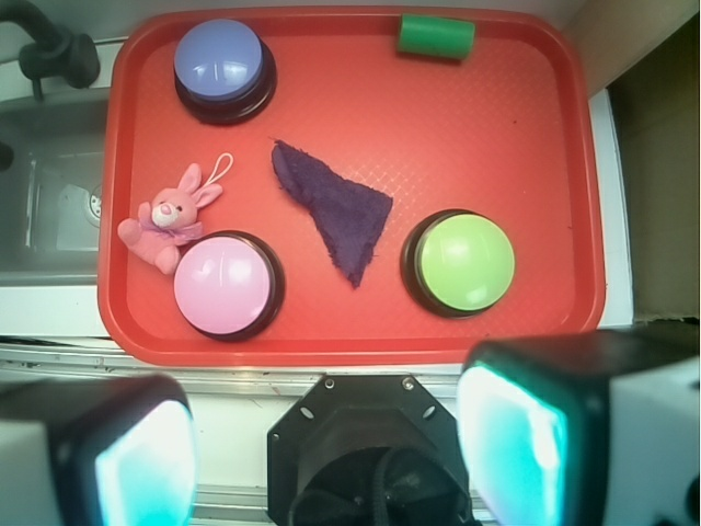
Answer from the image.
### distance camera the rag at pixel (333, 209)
around 0.29 m

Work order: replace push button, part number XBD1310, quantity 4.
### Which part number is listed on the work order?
The part number listed is XBD1310.

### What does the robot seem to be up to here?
It seems to be handling or sorting small objects on a tray.

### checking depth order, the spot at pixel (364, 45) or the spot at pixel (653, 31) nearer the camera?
the spot at pixel (653, 31)

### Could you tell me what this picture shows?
A red tray seen from above holds three round push buttons, a pink bunny toy, a dark purple cloth and a green cylinder, with a gripper at the bottom edge and a grey sink to the left.

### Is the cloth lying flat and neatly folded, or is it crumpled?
Somewhat crumpled, not neatly folded

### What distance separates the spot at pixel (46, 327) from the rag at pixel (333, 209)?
around 0.27 m

